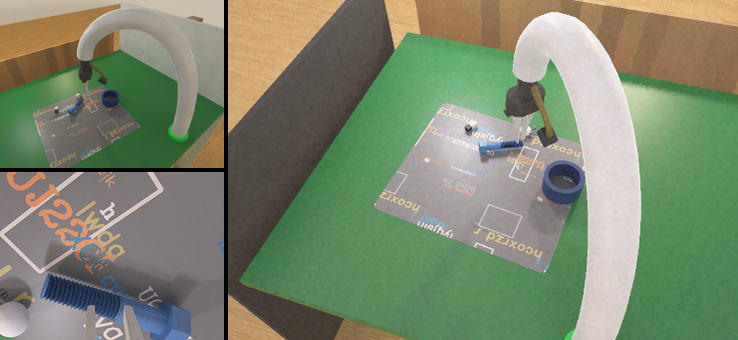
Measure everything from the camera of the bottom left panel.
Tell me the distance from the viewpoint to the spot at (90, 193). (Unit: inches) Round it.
The depth is 7 in.
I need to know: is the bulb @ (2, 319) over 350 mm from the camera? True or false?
False
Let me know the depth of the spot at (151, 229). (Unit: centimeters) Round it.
It's 19 cm away.
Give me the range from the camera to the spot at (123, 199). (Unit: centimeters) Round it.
18 cm from the camera.
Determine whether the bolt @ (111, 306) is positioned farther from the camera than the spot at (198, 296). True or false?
False
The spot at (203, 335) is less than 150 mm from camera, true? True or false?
False
